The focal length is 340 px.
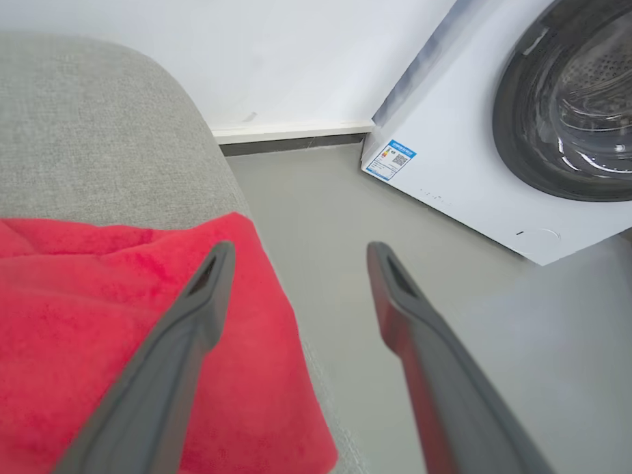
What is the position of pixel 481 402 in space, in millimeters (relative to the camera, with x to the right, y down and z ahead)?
(31, 31, 63)

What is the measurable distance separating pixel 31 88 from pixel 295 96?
1.720 ft

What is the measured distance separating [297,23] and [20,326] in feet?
1.872

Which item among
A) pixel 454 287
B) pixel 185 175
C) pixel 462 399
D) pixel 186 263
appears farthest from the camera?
pixel 454 287

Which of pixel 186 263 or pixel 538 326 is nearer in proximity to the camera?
pixel 186 263

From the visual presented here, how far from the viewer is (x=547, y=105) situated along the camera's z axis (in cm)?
63.9

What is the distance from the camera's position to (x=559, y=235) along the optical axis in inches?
36.10

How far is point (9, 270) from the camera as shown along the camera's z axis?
0.382 feet

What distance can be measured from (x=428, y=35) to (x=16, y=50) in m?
0.730

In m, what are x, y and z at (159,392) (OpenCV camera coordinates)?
(-0.029, 0.029, 0.061)

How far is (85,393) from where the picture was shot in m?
0.108

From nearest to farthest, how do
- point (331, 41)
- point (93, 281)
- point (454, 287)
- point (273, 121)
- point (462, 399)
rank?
1. point (462, 399)
2. point (93, 281)
3. point (331, 41)
4. point (273, 121)
5. point (454, 287)

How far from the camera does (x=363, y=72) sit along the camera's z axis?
71.0 cm

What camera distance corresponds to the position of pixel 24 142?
0.592 ft

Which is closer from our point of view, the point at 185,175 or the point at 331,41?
the point at 185,175

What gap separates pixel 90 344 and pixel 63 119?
0.166 meters

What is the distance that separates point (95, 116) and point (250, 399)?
0.210 meters

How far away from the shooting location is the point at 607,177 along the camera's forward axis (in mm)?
730

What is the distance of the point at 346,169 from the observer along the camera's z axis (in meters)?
0.887

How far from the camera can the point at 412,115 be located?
726 millimetres

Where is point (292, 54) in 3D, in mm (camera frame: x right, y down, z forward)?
(-41, -321, 577)

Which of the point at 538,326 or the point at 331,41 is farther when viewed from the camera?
the point at 538,326

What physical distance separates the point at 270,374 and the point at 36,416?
83 mm
